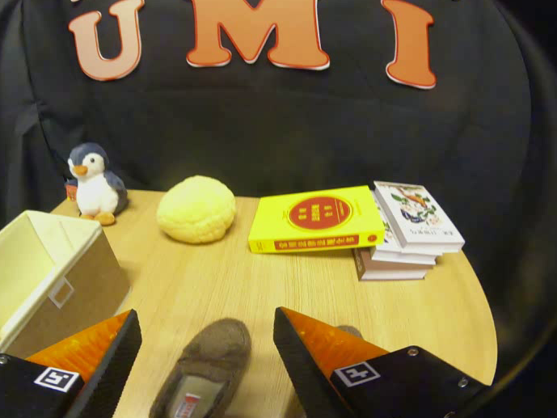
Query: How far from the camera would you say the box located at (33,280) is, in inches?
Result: 12.8 inches or so.
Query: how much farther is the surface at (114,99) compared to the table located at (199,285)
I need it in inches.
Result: Roughly 7.4 inches farther from the camera.
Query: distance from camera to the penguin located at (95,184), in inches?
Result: I'd say 20.7 inches.
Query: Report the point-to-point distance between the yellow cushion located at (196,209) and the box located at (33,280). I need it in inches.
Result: Roughly 14.8 inches in a straight line.
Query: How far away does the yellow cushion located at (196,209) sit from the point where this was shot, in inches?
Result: I'd say 19.7 inches.
